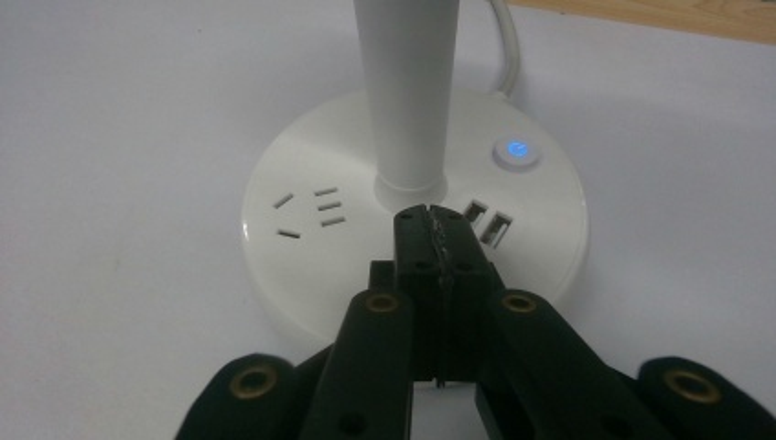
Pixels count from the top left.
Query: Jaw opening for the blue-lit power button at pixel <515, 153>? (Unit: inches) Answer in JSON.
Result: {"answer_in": 0.6}
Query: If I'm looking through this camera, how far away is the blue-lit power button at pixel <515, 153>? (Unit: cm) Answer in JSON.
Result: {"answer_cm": 13.7}
